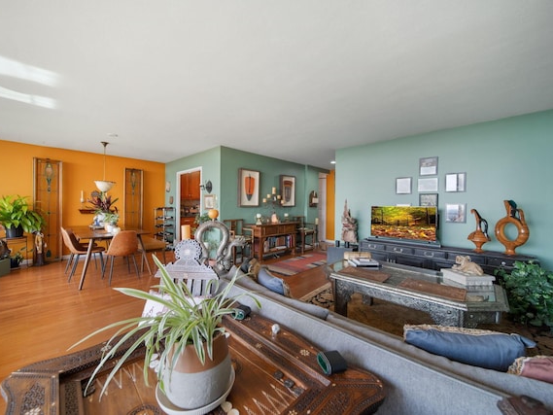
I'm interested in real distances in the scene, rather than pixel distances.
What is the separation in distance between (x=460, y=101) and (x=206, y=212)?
4458 mm

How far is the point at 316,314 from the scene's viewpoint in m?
1.21

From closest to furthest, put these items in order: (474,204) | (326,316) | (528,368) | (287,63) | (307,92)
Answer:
(528,368) < (326,316) < (287,63) < (307,92) < (474,204)

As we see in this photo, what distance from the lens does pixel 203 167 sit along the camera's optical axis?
5009mm

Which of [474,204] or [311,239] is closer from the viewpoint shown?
[474,204]

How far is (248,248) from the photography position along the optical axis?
16.8ft

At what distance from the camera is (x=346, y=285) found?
7.50 ft

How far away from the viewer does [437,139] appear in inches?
147

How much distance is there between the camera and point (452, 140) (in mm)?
3601

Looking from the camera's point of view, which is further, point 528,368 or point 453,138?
point 453,138

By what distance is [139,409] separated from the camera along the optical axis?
2.17ft

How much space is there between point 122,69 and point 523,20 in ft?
9.72

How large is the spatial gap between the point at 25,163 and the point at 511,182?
815 cm

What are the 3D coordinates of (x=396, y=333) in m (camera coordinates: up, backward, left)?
(-1.19, -2.20, -1.11)

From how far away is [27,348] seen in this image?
181cm

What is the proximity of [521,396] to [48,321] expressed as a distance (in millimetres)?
3451

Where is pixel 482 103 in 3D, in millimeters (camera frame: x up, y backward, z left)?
(1200, -2750, -2364)

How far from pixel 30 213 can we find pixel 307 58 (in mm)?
5420

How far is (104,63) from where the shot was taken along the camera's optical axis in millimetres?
1860

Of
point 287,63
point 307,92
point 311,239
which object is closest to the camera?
point 287,63

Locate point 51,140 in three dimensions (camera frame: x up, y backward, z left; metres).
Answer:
(1.25, -4.06, 4.22)

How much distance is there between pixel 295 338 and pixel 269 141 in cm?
377

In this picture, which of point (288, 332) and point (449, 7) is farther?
point (449, 7)
